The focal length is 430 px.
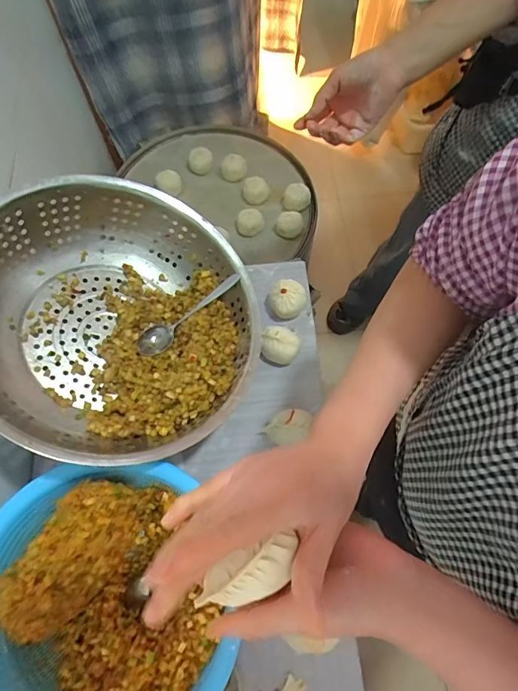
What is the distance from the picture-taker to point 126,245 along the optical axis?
28.15 inches

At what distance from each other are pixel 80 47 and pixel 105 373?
0.936 meters

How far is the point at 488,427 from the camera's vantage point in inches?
12.51

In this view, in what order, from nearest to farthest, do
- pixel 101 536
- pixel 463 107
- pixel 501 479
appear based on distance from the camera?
pixel 501 479, pixel 101 536, pixel 463 107

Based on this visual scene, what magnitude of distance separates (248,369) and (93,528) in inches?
10.98

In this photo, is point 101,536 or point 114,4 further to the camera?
point 114,4

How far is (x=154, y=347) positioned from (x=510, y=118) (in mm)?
715

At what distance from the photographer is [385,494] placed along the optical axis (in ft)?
1.862

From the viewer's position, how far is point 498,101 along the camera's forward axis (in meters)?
0.775

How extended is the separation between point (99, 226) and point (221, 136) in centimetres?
75.2

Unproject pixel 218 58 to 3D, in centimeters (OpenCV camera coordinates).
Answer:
(-11.1, -78.9, 119.2)

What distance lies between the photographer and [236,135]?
1.328 meters

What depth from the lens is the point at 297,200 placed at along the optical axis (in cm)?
113.4

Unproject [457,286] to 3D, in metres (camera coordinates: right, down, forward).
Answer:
(0.172, -0.051, 0.375)

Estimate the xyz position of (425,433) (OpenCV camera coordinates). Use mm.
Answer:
(154, 82, 401)

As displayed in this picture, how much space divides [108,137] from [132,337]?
909mm

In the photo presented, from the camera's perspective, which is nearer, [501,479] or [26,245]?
[501,479]

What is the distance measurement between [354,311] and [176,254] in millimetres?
849

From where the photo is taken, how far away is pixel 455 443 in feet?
1.194

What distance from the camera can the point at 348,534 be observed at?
0.312m

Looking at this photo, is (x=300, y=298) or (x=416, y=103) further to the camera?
(x=416, y=103)

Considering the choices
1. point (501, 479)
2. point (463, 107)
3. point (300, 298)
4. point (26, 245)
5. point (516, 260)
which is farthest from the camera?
point (463, 107)

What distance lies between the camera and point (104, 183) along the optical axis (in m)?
0.631
